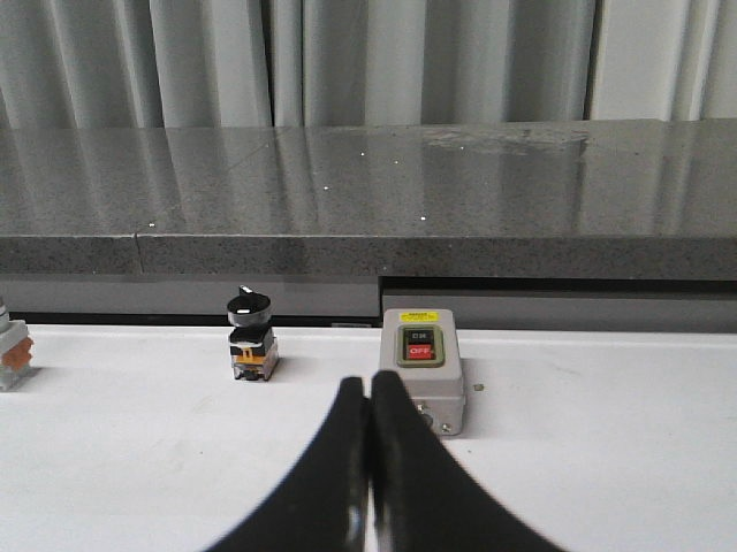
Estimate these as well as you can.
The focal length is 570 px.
Which is farther away in this picture, the surface at (644, 37) or the surface at (461, 455)? -> The surface at (644, 37).
How far is the surface at (365, 322) from where the picture was taken? A rough figure will do. Write numbers in words. -> Five hundred fifty-one millimetres.
At what distance from the camera does the surface at (430, 350) appear? A rough figure will do. Write numbers in words. -> Four hundred six millimetres.
Is the separation between the surface at (225, 384) and the camera under 800 millimetres? -> Yes.
Find which of the surface at (620, 266) and the surface at (435, 343) lies farther from the camera. -> The surface at (620, 266).
The surface at (430, 350) is how far from the surface at (225, 384)? A rough figure will do. Write numbers in words. -> One hundred seventy-five millimetres.
